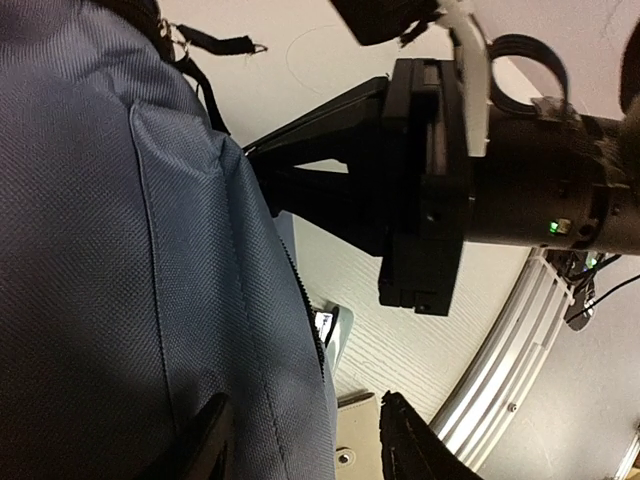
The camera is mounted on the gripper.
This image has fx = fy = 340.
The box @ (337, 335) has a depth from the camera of 283 mm.
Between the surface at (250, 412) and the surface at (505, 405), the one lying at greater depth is the surface at (505, 405).
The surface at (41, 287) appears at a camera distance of 66 mm.
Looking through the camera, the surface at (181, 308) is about 96 mm away.
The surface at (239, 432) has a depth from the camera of 96 mm.
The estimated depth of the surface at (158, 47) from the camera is 105 mm.
